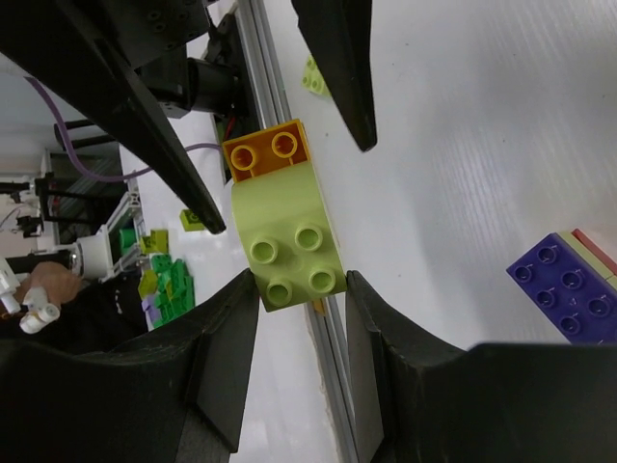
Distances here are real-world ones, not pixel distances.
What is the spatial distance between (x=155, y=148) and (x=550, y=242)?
0.625 ft

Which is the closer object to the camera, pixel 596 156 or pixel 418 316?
pixel 596 156

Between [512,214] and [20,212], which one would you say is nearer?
[512,214]

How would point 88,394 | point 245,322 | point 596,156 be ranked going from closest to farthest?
point 88,394
point 245,322
point 596,156

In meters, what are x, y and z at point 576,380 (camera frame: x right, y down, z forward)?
(0.022, 0.013, 0.032)

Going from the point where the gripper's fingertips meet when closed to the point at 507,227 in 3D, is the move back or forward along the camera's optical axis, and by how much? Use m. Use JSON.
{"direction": "forward", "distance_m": 0.105}

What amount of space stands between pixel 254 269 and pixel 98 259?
1024 mm

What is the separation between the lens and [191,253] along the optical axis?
2.148 ft

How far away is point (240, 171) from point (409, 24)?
23.5 centimetres

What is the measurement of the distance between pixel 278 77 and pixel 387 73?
0.165m

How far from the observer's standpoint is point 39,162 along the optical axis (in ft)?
8.822

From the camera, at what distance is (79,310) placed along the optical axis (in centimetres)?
104.6

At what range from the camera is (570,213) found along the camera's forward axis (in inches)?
8.90

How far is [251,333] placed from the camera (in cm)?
12.7

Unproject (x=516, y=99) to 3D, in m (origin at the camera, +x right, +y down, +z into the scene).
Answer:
(0.130, -0.084, 0.245)

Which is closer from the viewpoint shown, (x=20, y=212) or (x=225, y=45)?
(x=225, y=45)

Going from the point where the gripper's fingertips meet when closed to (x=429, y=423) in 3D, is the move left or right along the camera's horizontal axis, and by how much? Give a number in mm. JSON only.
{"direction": "right", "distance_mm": 20}

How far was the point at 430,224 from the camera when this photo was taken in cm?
29.9

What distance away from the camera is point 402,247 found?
0.321m

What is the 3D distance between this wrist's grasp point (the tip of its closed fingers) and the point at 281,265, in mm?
19

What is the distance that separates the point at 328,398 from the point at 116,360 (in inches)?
14.58

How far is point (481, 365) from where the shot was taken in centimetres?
3.3

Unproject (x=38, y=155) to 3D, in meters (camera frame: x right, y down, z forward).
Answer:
(-1.980, -0.518, 2.654)

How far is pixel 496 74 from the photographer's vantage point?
253 millimetres

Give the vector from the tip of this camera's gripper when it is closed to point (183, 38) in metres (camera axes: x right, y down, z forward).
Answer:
(-0.051, -0.100, 0.010)

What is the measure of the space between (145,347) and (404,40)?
1.019 feet

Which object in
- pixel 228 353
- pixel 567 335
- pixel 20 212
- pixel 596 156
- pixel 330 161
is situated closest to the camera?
pixel 228 353
